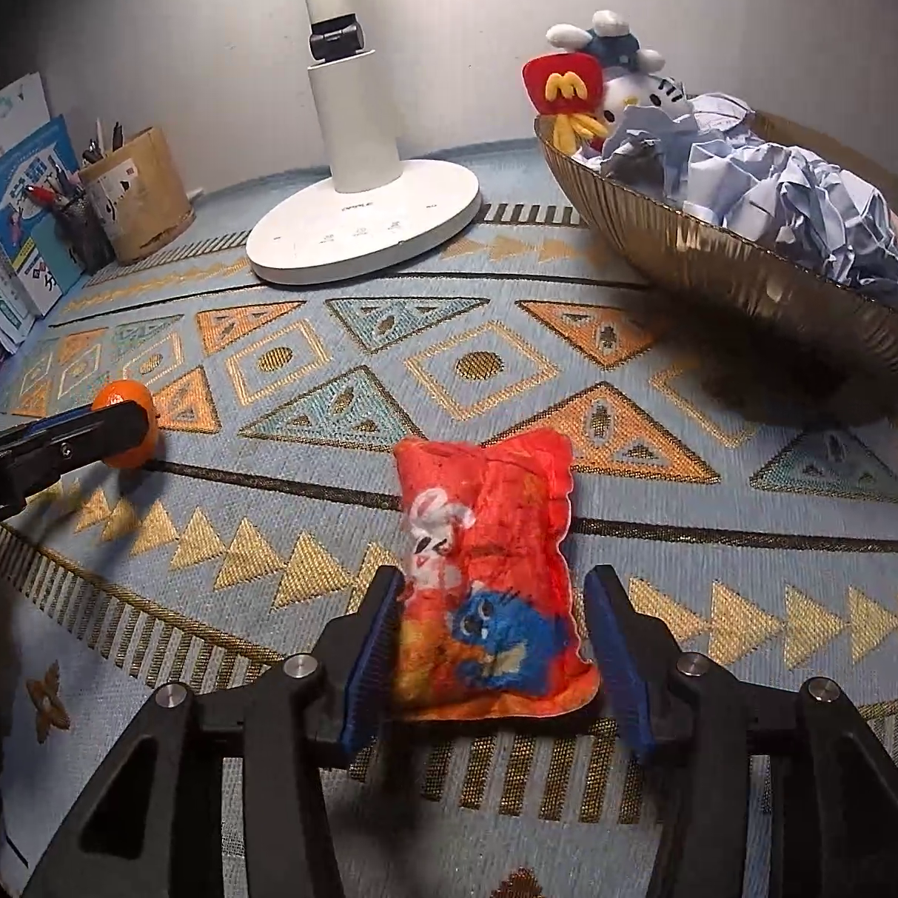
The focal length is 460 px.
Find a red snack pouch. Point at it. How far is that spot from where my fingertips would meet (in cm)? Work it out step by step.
Where the fingertips would meet: pixel (495, 587), depth ≈ 12.9 cm
Red snack pouch: pixel (490, 588), depth ≈ 10.7 cm
Forward = object depth - fingertip depth = 10.7 - 12.9 = -2.2 cm
Right of the fingertips ≈ -0.1 cm
Down from the fingertips ≈ -0.6 cm
Distance = √(forward² + right² + down²) = √((-2.2)² + (-0.1)² + (-0.6)²) = 2.3 cm
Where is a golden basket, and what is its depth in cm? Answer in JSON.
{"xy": [745, 262], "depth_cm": 10.8}
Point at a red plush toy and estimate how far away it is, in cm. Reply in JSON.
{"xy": [569, 95], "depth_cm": 16.3}
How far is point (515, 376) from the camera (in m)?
0.178
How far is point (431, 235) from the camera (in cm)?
22.5
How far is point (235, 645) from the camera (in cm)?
12.4
